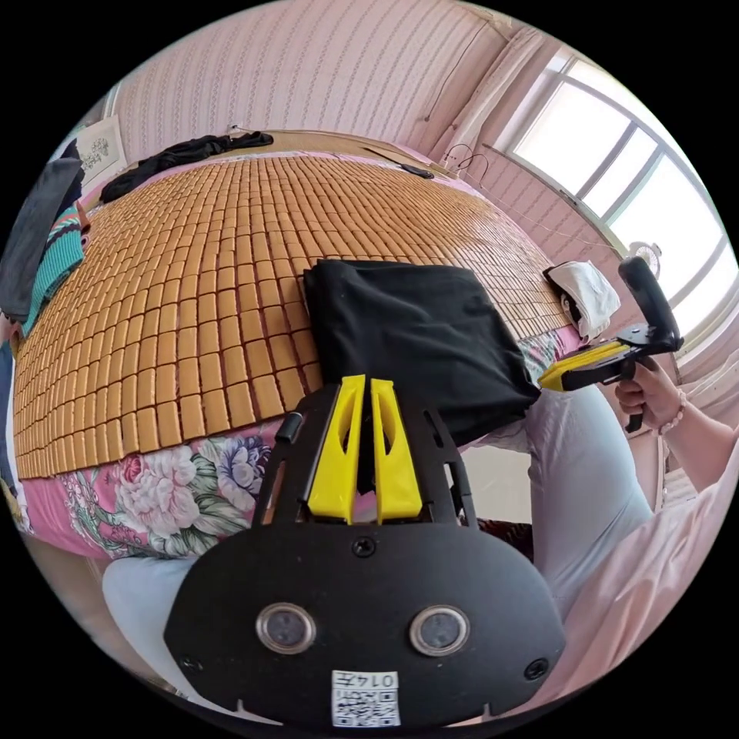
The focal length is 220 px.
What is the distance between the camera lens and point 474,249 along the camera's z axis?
48.0 cm

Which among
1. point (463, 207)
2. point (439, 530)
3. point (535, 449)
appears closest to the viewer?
point (439, 530)

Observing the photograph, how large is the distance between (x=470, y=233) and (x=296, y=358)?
65.1 centimetres

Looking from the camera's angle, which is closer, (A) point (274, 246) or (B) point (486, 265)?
(A) point (274, 246)

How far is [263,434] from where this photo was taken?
17.5 centimetres

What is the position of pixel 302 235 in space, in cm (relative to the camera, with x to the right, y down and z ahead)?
(-11.6, -23.4, 30.2)

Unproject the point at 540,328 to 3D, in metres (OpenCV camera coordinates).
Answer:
(0.396, -0.117, 0.417)

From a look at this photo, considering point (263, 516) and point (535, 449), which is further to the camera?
point (535, 449)

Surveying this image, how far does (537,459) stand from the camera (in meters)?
0.30

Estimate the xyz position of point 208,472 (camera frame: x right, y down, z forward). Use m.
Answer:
(-0.144, 0.083, 0.147)

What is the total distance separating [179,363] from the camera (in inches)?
6.67

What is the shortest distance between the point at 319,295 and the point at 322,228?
223 mm

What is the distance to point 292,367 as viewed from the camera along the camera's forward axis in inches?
8.20

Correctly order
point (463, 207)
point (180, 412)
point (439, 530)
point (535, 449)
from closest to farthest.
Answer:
1. point (439, 530)
2. point (180, 412)
3. point (535, 449)
4. point (463, 207)

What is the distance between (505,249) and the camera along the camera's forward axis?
0.58 m

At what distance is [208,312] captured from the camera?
0.657 feet

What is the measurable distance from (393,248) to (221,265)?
0.29m

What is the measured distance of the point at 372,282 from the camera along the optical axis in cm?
24.1

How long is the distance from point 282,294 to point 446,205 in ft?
2.40

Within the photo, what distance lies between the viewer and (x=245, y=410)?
0.18 m

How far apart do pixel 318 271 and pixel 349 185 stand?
467mm

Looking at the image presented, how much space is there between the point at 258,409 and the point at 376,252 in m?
0.31
